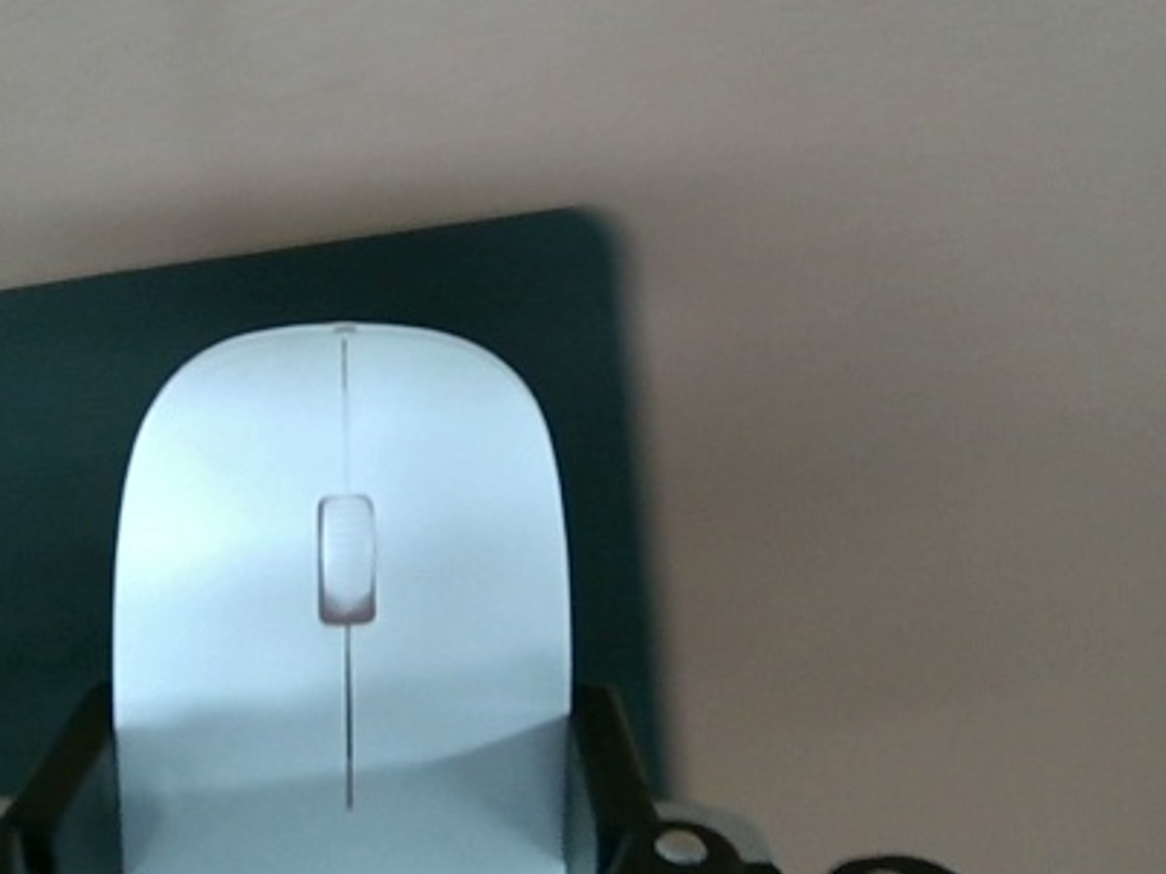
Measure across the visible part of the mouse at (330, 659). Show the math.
Real size ≈ 5.7 cm
Endpoints: (114, 659), (568, 659)
Size in pixels = 568 - 114 = 454 px
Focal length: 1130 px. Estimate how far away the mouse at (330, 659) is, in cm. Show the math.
Distance from the camera = focal length * real size / size in pixels = 1130 * 5.7 / 454 = 14.2 cm
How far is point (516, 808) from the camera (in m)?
0.141
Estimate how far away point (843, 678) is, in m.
0.272
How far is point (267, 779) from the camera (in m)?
0.138
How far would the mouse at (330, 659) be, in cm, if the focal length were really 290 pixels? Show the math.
Distance from the camera = focal length * real size / size in pixels = 290 * 5.7 / 454 = 3.6 cm
